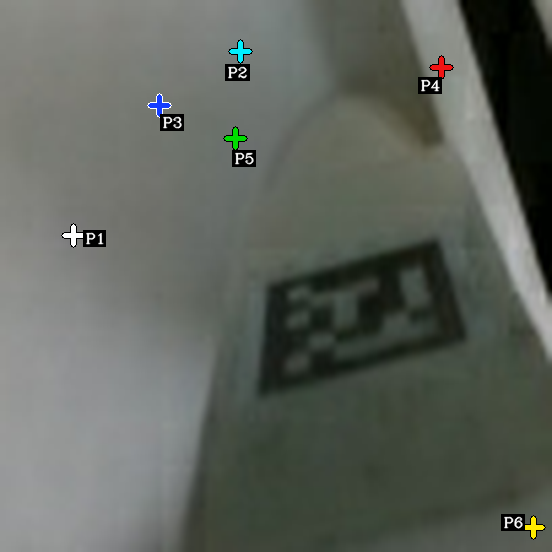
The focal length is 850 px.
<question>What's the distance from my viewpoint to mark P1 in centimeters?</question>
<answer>12.9 cm</answer>
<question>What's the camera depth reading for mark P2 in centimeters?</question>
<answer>12.2 cm</answer>
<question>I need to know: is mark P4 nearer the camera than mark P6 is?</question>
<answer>No</answer>
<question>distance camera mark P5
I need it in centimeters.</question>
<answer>12.4 cm</answer>
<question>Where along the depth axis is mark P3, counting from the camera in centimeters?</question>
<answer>12.5 cm</answer>
